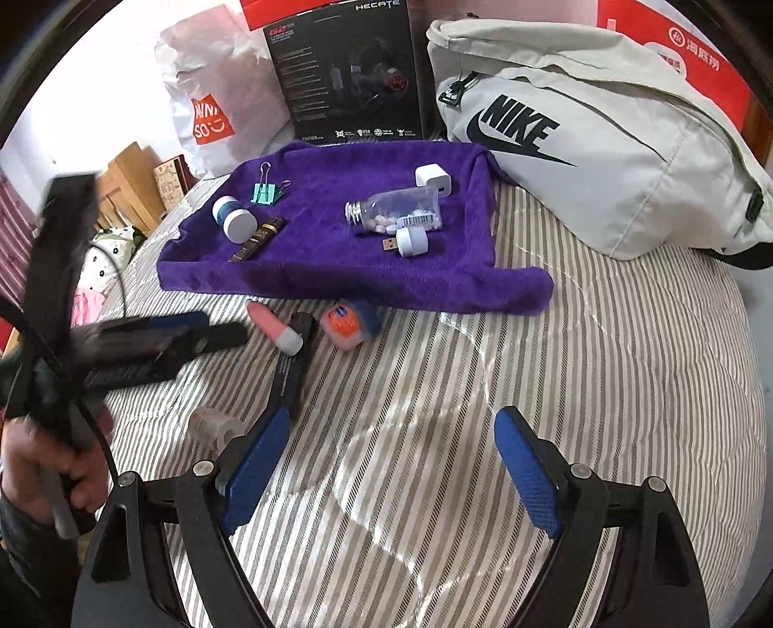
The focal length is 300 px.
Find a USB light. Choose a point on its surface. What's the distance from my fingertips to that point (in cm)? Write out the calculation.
Where the fingertips would meet: pixel (395, 410), depth ≈ 12.9 cm
USB light: pixel (410, 241), depth ≈ 22.4 cm
Ahead = object depth - fingertip depth = 22.4 - 12.9 = 9.5 cm
Right of the fingertips ≈ 1.3 cm
Down from the fingertips ≈ -10.4 cm
Straight-line distance = √(ahead² + right² + down²) = √(9.5² + 1.3² + (-10.4)²) = 14.1 cm
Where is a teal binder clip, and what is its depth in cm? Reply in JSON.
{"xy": [264, 192], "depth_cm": 31.5}
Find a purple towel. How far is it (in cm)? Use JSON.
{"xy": [338, 275], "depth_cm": 19.9}
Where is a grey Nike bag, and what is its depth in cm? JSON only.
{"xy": [603, 145], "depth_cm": 15.2}
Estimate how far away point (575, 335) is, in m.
0.187
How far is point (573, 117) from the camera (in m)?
0.165
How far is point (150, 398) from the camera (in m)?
0.205
